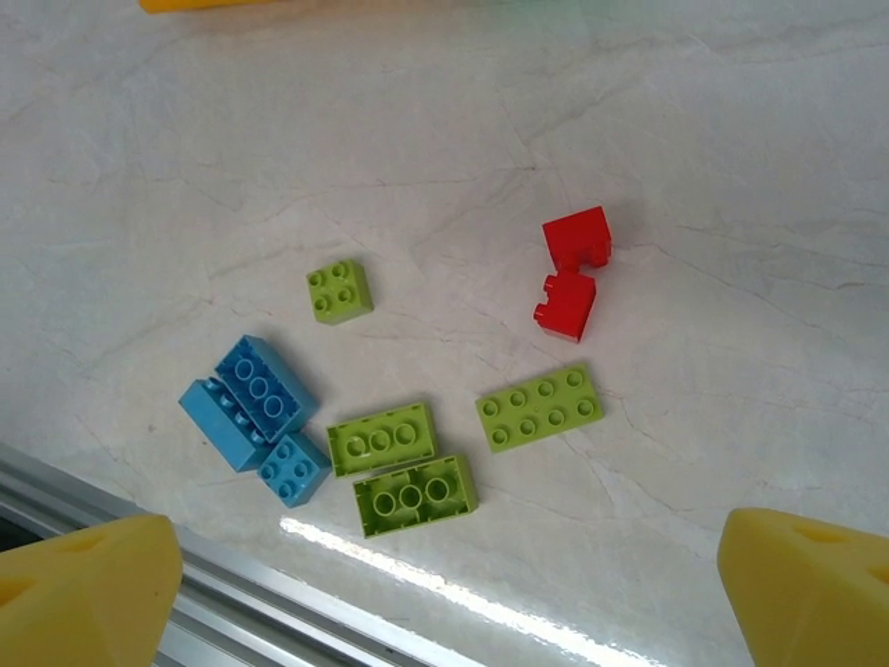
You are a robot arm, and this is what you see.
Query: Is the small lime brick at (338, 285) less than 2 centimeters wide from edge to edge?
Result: no
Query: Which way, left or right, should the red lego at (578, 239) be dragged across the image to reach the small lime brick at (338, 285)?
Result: left
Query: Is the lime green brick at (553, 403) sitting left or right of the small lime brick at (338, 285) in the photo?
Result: right
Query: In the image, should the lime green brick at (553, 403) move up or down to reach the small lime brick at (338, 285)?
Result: up
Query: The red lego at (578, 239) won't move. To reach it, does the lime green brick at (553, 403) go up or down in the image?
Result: up
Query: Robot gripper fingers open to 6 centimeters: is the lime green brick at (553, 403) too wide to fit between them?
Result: no
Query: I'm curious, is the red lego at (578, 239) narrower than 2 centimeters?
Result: no
